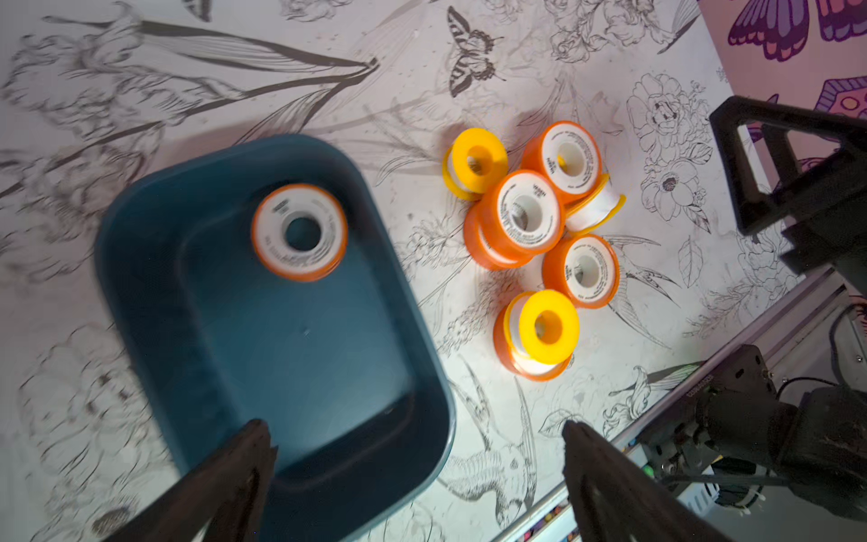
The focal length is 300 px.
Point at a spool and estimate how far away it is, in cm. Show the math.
Position in the image: (305, 206)
Edges: (292, 279), (307, 184)
Size in the image = √((307 - 292)² + (279 - 184)²) = 96 px
Real size ≈ 7.0 cm
Distance from the camera = focal length × real size / size in the image = 300 × 7.0 / 96 = 21.9 cm
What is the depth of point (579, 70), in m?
0.346
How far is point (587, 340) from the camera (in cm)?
32.1
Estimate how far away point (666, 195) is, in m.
0.363
